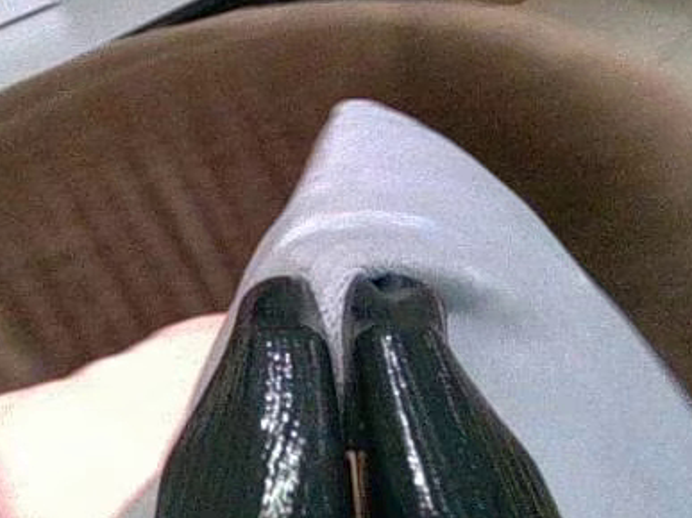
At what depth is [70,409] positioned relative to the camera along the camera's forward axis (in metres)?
0.494

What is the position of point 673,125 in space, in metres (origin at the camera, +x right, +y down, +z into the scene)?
(0.230, -0.095, 0.547)

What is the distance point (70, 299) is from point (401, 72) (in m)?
0.335

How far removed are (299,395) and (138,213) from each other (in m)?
0.565

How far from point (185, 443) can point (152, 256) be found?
560 millimetres

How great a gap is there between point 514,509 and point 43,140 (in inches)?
23.74

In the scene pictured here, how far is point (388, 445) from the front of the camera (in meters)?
0.067

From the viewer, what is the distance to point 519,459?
6.9 centimetres

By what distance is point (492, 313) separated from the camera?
0.121 metres

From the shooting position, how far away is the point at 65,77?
0.623 meters

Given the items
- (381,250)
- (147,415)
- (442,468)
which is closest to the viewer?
(442,468)

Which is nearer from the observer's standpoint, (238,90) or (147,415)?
(147,415)

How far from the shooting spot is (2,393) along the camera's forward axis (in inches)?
20.78

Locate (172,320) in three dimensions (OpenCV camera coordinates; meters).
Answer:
(-0.148, 0.052, 0.614)

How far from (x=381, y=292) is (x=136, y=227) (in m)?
0.546

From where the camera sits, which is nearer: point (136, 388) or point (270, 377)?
point (270, 377)

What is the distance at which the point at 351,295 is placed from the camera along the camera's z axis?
0.092 meters

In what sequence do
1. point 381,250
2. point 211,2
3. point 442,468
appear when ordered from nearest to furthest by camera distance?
point 442,468
point 381,250
point 211,2

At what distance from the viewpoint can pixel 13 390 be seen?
0.534 meters

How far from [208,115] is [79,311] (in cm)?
20.0

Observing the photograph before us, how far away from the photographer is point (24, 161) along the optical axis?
0.580m

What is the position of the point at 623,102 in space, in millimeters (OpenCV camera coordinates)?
(201, -115, 561)

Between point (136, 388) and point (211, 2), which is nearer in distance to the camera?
point (136, 388)
